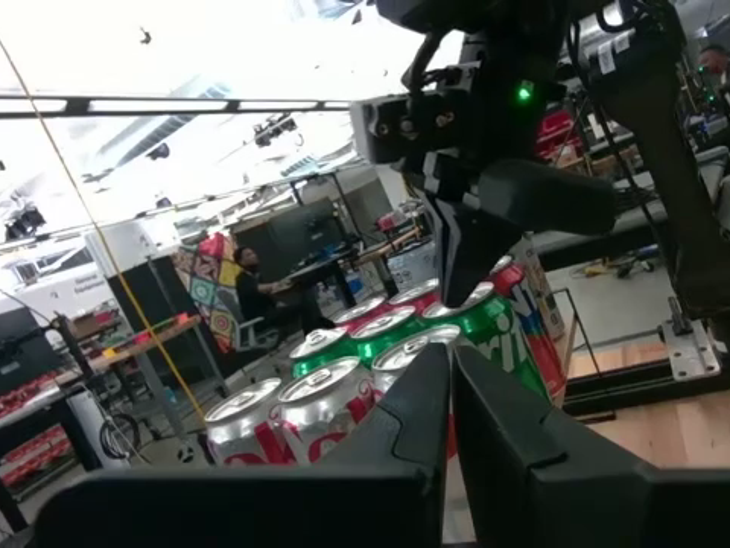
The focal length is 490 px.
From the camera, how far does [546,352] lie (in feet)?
1.306

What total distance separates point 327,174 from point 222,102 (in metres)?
1.591

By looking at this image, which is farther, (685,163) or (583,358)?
(583,358)

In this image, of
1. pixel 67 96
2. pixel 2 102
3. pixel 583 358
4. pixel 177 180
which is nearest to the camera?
pixel 583 358

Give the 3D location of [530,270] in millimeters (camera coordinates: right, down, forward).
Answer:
(161, -4, 468)

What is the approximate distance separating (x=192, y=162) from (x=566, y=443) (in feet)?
17.285

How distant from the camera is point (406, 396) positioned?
0.252 feet

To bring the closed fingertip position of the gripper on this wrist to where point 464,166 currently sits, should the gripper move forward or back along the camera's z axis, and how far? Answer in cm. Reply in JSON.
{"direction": "forward", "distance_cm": 17.8}

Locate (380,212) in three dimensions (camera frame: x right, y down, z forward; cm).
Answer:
(17.8, -64.1, 515.7)

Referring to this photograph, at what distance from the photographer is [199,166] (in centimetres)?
495.7

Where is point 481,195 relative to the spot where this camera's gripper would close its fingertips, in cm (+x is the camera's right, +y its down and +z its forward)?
(3.9, -5.9, 13.4)

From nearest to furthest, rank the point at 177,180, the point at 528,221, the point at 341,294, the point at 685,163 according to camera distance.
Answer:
the point at 528,221
the point at 685,163
the point at 341,294
the point at 177,180

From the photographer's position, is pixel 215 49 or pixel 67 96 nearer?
pixel 67 96

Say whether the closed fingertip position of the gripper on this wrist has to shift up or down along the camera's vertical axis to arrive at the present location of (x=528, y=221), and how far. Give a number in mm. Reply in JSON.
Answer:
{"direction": "up", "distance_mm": 44}

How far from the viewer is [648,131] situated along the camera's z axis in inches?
18.16

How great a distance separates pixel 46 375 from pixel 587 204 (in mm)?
3296

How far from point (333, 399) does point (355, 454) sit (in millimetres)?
224

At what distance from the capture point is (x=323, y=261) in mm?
4181

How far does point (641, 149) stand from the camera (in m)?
0.476

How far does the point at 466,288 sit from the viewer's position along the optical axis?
314mm

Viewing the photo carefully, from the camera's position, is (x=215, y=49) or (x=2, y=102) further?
(x=215, y=49)

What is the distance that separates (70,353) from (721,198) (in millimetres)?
3195

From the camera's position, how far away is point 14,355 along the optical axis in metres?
2.752

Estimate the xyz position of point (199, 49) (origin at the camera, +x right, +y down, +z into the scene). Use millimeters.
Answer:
(-1155, -1583, 3572)

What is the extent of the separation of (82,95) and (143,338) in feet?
6.037

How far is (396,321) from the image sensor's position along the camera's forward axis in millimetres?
361

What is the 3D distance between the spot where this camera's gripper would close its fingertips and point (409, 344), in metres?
0.174
